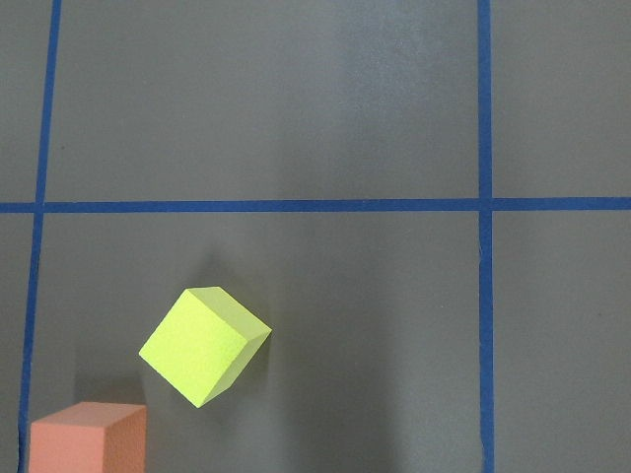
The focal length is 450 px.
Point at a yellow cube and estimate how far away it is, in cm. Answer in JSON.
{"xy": [207, 339], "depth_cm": 32.5}
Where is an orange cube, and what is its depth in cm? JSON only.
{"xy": [91, 438], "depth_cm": 33.4}
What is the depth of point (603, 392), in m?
0.34
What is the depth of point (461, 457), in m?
0.35
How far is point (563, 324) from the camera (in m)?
0.34
